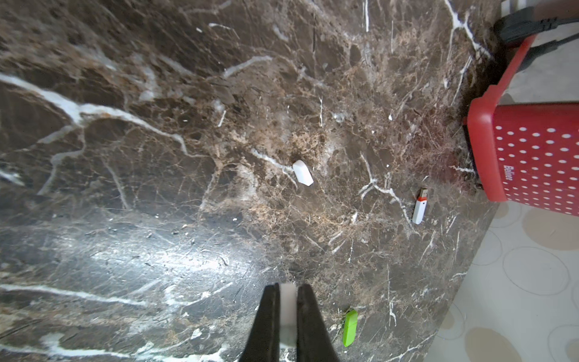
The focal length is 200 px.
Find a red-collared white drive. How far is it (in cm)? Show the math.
Pixel: (421, 202)
Opposite edges: (416, 223), (424, 188)
Size in the image = √((424 − 416)² + (223 − 188)²) = 36 px
Actual size ≈ 5.4 cm
Depth = focal length × actual size ÷ size in the image = 200 × 5.4 ÷ 36 = 30.0 cm
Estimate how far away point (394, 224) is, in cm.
30.8
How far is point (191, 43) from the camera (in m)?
0.133
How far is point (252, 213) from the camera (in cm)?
18.6
